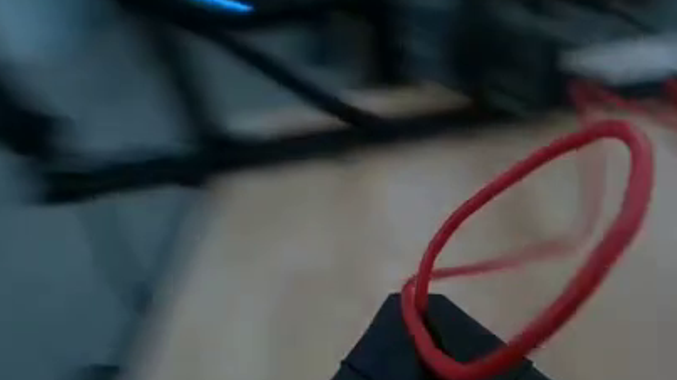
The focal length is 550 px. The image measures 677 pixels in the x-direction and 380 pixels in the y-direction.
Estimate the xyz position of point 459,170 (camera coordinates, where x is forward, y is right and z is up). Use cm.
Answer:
(64.1, 14.3, 2.2)

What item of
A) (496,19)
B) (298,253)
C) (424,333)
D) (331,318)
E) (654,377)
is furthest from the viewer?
(496,19)

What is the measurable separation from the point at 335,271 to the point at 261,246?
102mm

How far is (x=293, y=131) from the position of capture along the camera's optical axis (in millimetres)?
804

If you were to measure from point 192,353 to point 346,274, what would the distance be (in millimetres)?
157

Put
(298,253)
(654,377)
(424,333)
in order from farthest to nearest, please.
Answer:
(298,253) → (654,377) → (424,333)

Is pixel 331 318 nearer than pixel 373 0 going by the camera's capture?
Yes

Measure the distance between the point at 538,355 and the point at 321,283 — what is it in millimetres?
211

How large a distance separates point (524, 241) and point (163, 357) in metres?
0.35

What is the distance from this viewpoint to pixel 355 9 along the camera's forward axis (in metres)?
1.07

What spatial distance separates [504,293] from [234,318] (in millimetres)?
246

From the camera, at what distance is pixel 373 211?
1.998 ft

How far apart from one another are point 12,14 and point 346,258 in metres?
4.59

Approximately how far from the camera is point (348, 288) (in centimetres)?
50.9

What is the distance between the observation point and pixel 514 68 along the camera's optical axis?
0.67 meters

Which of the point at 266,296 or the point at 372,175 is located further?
the point at 372,175

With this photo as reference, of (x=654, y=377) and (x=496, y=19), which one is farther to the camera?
(x=496, y=19)

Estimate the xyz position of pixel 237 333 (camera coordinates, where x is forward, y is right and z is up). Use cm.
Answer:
(48.7, -9.0, -12.9)

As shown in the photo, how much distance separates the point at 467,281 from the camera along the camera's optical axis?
48.1 centimetres

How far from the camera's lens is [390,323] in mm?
88

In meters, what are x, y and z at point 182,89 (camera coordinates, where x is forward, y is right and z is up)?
(0.702, -0.195, 0.124)

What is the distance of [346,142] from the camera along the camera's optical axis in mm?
745

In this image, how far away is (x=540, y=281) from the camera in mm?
461
